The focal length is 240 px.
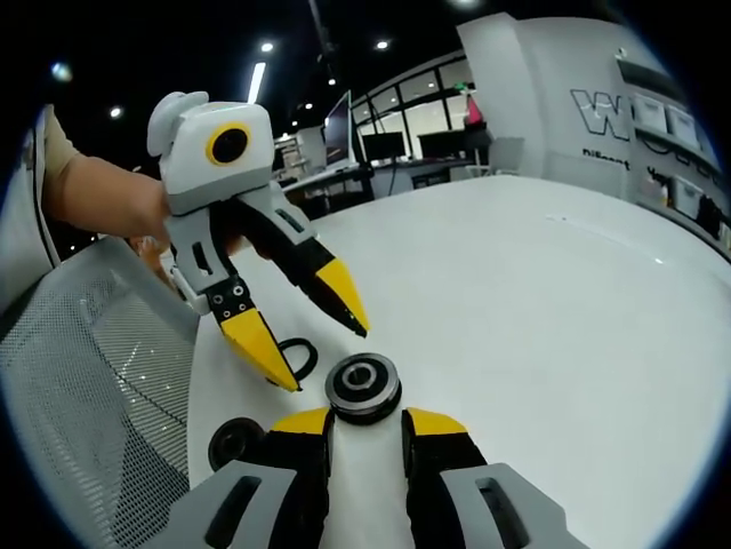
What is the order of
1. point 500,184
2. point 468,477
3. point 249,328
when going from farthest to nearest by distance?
point 500,184 → point 249,328 → point 468,477

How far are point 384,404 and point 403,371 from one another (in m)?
0.037

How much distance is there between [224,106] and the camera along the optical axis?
0.090 metres

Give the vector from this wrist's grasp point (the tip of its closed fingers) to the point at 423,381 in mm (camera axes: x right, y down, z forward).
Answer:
(30, -5, 16)

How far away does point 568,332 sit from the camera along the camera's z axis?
137mm

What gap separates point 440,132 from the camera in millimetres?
2477

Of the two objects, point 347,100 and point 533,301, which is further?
point 347,100

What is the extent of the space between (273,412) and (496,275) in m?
0.235

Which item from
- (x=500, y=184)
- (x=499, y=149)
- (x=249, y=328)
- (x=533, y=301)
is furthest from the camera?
(x=499, y=149)

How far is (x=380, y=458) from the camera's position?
0.339 feet

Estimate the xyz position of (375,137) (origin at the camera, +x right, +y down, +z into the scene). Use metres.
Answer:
(0.072, -1.562, 2.115)

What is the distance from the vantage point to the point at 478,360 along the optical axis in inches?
5.66

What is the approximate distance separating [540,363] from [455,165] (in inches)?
87.00

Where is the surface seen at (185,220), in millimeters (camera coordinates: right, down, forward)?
(-114, -44, 114)

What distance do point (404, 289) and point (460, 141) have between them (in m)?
2.766

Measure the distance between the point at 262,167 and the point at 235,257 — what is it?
423 millimetres

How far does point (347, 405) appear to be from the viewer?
0.387 feet

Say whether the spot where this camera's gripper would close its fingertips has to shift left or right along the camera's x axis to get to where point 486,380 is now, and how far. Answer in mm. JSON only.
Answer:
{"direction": "right", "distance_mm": 69}

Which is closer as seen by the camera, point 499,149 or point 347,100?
point 347,100

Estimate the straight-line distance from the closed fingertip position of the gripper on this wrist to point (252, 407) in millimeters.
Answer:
90

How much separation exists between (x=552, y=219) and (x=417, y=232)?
0.266 m

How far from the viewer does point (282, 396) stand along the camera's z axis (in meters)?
0.149

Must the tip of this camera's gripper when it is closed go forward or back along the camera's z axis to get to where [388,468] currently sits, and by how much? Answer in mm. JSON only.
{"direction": "back", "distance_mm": 28}

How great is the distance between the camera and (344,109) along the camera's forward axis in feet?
1.871

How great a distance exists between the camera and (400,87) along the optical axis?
9.258ft

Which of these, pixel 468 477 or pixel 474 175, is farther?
pixel 474 175

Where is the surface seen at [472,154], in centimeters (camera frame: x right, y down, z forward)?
(102.2, -133.4, 194.4)
